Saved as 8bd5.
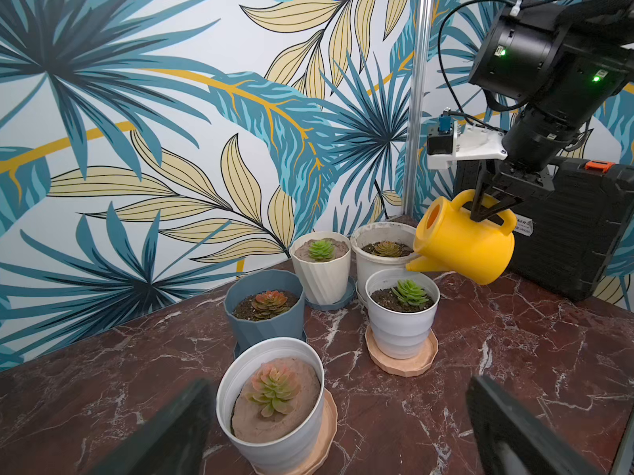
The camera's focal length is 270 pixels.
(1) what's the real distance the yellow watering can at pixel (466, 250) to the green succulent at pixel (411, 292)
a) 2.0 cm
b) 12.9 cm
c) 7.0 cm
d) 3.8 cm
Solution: b) 12.9 cm
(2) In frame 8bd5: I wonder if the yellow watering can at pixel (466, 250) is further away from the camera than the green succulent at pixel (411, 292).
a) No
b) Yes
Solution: a) No
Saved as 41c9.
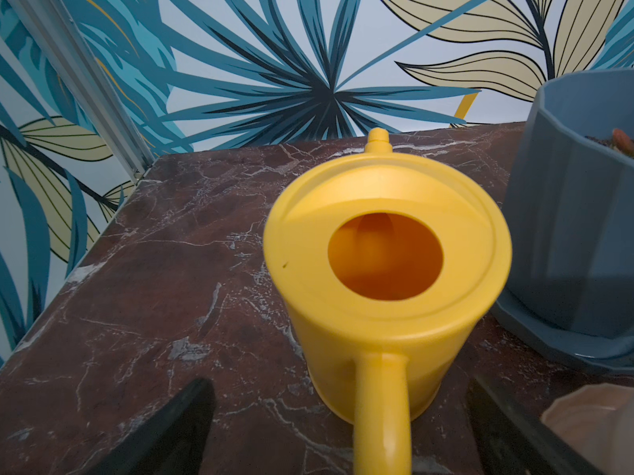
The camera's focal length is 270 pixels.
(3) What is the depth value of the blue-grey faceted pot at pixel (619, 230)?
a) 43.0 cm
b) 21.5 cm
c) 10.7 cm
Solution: c) 10.7 cm
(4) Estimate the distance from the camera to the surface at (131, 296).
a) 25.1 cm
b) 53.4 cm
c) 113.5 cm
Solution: a) 25.1 cm
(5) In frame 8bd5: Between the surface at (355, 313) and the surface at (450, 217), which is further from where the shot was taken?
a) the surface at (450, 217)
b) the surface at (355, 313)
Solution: b) the surface at (355, 313)
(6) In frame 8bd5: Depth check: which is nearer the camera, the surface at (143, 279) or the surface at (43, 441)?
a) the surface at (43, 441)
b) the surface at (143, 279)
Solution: a) the surface at (43, 441)
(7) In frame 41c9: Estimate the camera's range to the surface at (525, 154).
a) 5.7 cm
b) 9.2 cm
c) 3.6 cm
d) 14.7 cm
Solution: d) 14.7 cm
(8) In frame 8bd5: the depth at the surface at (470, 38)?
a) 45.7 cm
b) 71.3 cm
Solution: b) 71.3 cm
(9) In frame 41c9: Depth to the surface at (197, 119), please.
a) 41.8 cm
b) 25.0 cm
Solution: a) 41.8 cm
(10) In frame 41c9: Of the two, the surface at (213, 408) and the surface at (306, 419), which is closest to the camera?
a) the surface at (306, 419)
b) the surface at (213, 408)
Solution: b) the surface at (213, 408)
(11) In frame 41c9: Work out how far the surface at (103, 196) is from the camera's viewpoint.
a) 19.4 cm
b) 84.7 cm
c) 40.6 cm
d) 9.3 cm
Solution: c) 40.6 cm
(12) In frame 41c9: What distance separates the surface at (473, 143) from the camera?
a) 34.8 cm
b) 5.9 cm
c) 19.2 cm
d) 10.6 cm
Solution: a) 34.8 cm
